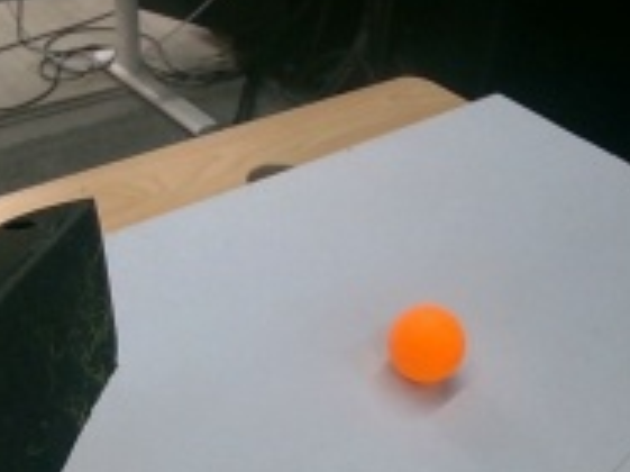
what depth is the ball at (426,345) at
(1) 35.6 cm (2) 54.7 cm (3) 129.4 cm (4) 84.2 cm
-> 1
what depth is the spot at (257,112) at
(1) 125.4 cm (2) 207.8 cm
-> 2
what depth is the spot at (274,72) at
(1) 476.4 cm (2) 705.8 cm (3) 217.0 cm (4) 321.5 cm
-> 3
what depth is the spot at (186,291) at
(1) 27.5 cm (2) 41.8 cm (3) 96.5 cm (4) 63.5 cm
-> 2
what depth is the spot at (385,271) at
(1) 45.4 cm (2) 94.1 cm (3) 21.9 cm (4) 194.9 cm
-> 1
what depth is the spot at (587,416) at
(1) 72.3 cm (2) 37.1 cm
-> 2
